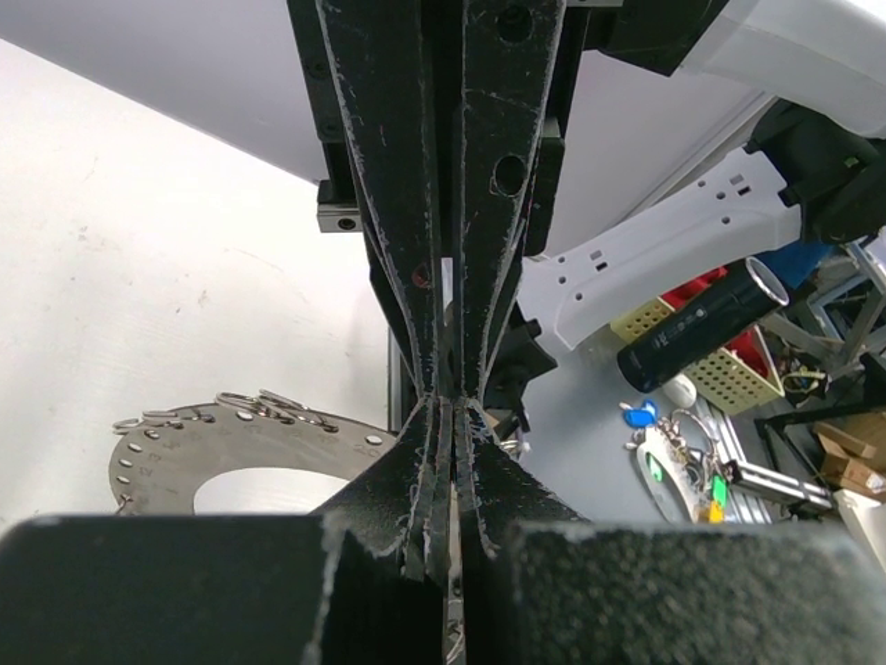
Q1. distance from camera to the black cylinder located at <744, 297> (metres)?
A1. 0.677 m.

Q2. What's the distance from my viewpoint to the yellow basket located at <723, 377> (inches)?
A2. 33.4 in.

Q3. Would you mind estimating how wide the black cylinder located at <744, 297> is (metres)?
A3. 0.066 m.

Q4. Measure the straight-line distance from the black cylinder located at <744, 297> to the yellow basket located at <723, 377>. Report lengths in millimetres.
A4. 205 mm.

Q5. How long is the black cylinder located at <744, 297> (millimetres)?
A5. 210 mm.

